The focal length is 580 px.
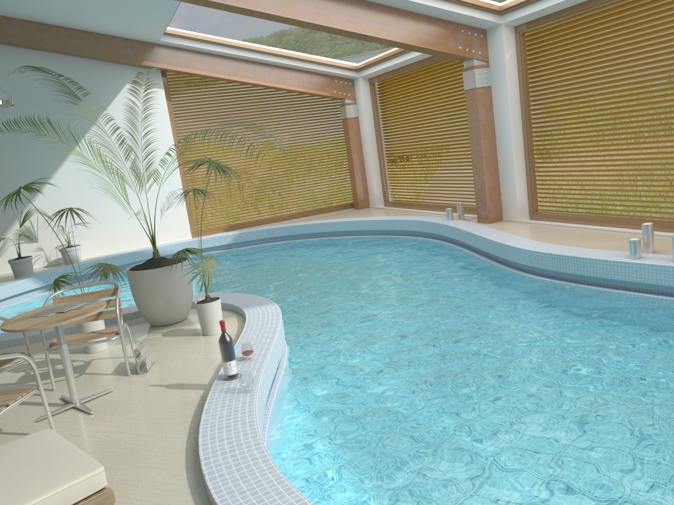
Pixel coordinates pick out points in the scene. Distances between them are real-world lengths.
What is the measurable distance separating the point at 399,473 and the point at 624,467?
3.94ft

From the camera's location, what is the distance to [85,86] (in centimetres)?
1181

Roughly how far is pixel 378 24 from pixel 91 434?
22.4 feet

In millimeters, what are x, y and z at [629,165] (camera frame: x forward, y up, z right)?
(7844, 1172, 3932)

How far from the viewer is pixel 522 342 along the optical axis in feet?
16.5

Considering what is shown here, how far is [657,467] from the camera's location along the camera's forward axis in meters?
3.06

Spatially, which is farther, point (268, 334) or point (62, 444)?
point (268, 334)

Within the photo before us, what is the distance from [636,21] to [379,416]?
247 inches

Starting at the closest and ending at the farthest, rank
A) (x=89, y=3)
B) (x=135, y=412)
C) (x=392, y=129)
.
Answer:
(x=135, y=412) < (x=89, y=3) < (x=392, y=129)

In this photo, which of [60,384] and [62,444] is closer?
[62,444]

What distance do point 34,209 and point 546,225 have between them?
9.68m

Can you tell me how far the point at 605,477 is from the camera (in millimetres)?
3038

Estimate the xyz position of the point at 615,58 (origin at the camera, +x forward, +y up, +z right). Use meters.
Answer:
(7.69, 2.56, 3.67)

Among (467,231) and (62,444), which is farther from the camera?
(467,231)

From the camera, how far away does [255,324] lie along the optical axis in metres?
5.49

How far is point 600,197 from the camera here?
15664 millimetres

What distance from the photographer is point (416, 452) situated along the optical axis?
11.6 feet

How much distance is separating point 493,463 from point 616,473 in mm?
628

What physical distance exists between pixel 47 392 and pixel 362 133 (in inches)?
410

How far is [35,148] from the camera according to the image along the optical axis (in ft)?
38.0

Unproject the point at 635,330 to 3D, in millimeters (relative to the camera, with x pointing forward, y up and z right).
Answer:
(4942, -660, 2527)

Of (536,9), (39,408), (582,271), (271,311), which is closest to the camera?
(39,408)

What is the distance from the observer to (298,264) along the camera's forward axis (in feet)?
32.4
